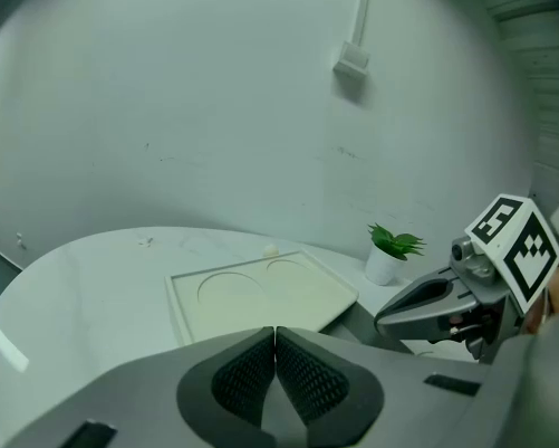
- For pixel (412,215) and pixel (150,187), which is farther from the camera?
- Pixel (412,215).
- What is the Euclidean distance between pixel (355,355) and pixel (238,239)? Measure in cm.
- About 43.2 cm.
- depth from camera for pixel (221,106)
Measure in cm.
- About 40.1 cm.
